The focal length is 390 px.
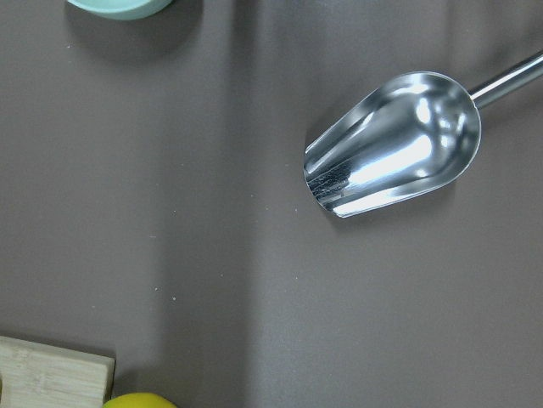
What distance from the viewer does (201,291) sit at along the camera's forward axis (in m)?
0.37

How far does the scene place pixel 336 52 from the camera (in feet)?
1.17

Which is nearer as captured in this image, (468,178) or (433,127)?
(433,127)

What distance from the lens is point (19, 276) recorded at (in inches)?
14.91

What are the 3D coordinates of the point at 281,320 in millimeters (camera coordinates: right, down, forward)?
(8, 108, 362)

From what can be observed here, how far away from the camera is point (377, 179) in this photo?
13.26 inches

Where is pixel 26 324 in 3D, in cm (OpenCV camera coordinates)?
(-23.8, 11.8, 37.9)

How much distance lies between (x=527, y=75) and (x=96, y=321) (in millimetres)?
427

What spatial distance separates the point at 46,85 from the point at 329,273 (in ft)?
1.06

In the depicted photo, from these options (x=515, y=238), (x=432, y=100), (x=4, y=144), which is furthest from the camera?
(x=4, y=144)

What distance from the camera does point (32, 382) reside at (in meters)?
0.36

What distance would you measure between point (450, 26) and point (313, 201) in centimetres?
19.7

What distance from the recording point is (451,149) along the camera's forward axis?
322 millimetres

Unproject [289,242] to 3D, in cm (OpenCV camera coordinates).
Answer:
(1.6, 3.7, 36.1)

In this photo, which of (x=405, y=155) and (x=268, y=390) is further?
(x=268, y=390)

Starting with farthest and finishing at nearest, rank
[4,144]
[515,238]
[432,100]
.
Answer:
[4,144], [515,238], [432,100]

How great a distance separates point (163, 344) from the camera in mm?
370

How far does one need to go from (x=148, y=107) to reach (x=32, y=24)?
0.462ft

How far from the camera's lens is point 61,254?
14.79 inches

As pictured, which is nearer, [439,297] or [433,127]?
[433,127]

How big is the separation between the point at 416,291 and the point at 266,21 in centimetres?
28.0

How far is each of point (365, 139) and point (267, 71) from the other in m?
0.11

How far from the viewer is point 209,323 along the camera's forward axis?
367 mm
